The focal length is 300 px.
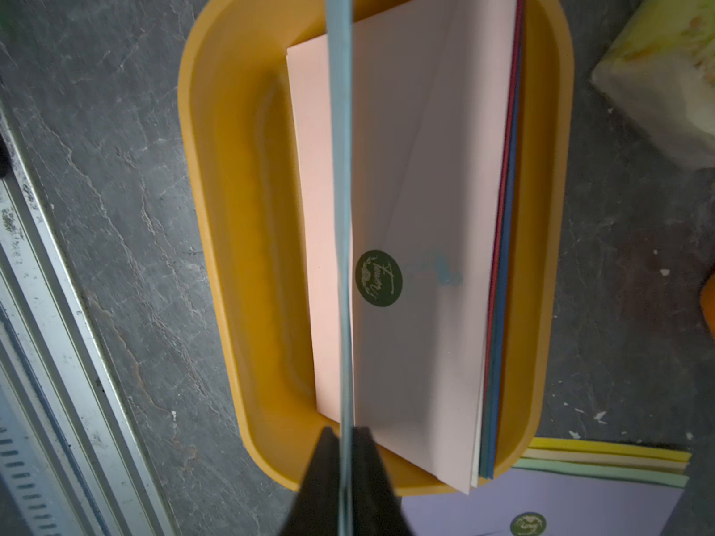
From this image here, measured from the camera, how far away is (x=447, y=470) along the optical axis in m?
0.17

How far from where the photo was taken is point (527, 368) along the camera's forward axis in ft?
0.52

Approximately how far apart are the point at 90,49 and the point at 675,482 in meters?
0.52

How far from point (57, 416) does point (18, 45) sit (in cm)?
25.1

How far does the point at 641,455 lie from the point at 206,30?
1.293 ft

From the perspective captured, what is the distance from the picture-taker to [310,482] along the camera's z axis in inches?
2.84

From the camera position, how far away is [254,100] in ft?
0.58

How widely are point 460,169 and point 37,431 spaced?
0.37 m

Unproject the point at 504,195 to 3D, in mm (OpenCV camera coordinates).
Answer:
(59, -27, 123)

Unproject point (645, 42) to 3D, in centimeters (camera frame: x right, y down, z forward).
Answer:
(14.7, -10.7, 15.7)

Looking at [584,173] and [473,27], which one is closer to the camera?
[473,27]

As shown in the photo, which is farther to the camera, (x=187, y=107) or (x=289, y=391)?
(x=289, y=391)

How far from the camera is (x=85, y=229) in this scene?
0.669 ft

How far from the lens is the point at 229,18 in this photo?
12.5cm

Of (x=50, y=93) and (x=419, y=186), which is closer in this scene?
(x=419, y=186)

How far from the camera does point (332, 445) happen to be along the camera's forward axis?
0.09m

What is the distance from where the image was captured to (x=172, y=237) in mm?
205
